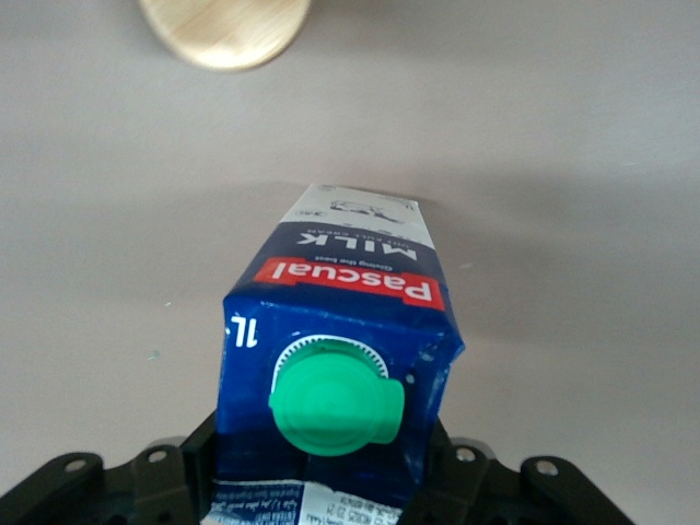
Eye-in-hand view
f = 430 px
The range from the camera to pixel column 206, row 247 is 366 millimeters.
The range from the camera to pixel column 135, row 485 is 105 millimeters.
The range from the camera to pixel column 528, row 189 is 335 millimeters.
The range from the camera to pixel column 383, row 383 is 108 millimeters.
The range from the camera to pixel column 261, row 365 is 112 millimeters.
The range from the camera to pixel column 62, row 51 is 327 millimeters.
